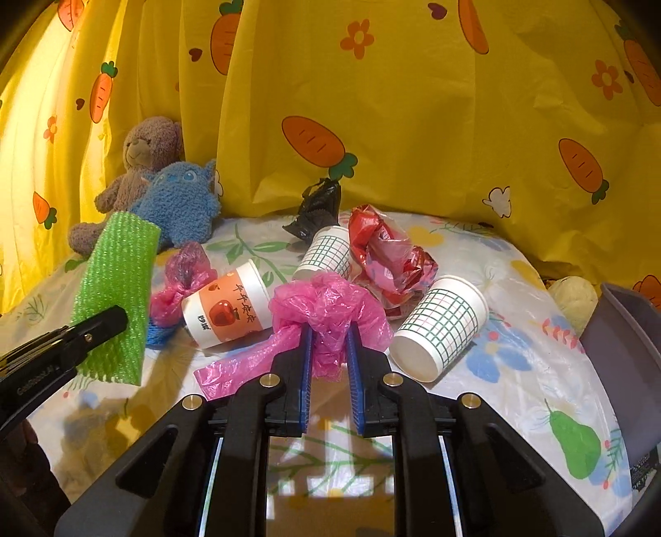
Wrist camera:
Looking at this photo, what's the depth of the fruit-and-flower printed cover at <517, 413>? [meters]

Maybe 0.147 meters.

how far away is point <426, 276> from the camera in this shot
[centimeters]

The camera is 22.0 centimeters from point <426, 276>.

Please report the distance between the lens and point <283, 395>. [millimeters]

Somewhere near 73 millimeters.

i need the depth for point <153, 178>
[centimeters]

It's about 42.6 centimeters away.

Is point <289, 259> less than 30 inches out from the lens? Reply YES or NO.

YES

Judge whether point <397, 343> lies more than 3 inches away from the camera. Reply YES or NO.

YES

